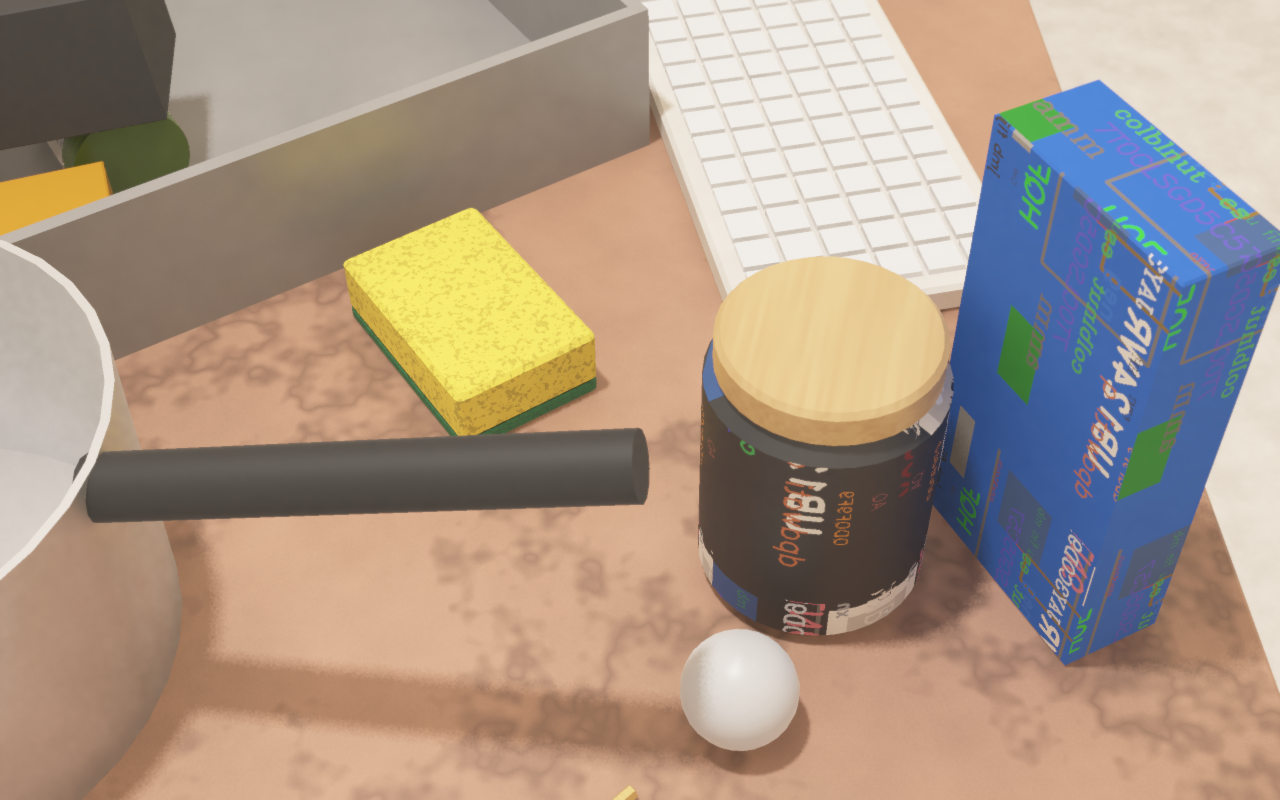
How far apart are the ball at (739, 690) and the jar at (821, 442) in real space, point to point? Roughly is fine.
roughly 9 cm
How far apart are the sponge at (471, 326) and the box at (1096, 361) in real space, point to point? Roughly is fine.
roughly 26 cm
How far apart are the surface at (760, 194) and the surface at (40, 471) in real space, point to point? Roughly is fine.
roughly 32 cm
How far apart are the surface at (549, 238) and the surface at (1086, 21) in real space, point to point? Roughly is fine.
roughly 158 cm
